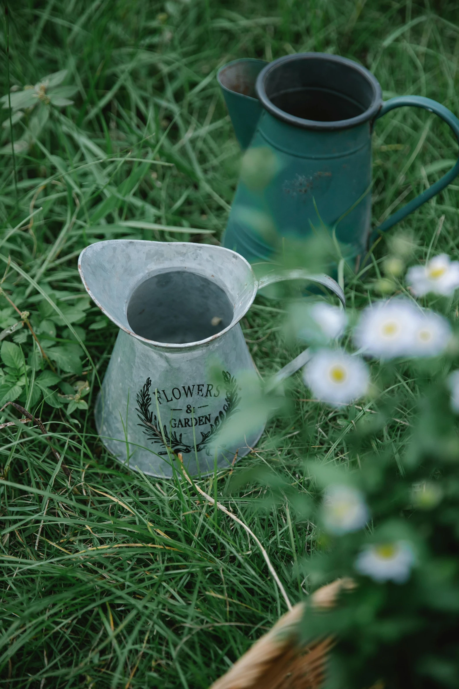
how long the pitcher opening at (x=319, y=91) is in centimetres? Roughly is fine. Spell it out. twelve centimetres
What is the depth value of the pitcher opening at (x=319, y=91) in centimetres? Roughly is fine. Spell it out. seventy-four centimetres
